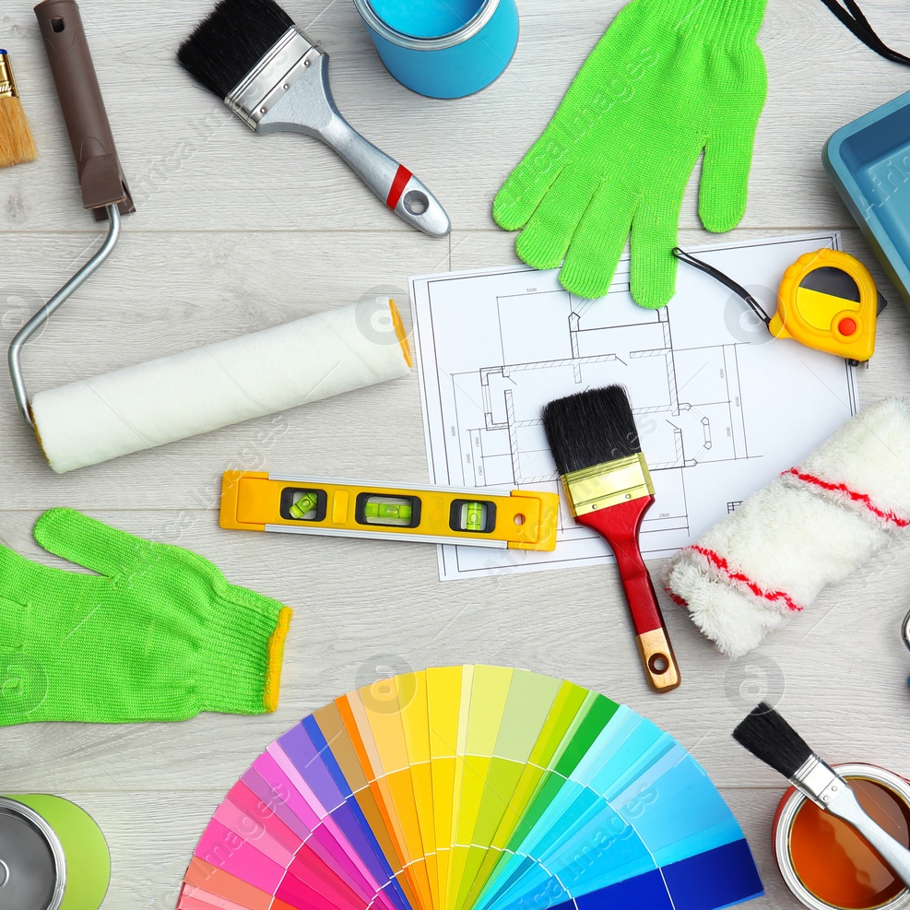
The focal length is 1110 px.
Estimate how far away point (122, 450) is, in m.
0.697
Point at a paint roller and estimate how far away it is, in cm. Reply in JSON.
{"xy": [841, 542], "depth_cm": 67.5}
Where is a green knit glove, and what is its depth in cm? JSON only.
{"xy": [88, 632], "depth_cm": 71.7}
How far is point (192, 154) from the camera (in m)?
0.722
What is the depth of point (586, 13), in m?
0.727
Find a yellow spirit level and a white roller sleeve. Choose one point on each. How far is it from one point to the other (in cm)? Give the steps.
Yellow spirit level: pixel (393, 511), depth ≈ 70.9 cm
White roller sleeve: pixel (218, 385), depth ≈ 68.6 cm
Difference across the image ≈ 13.0 cm
Depth difference = 70.9 - 68.6 = 2.3 cm
Distance = sqrt(difference across the image^2 + depth difference^2) = sqrt(13.0^2 + 2.3^2) = 13.2 cm
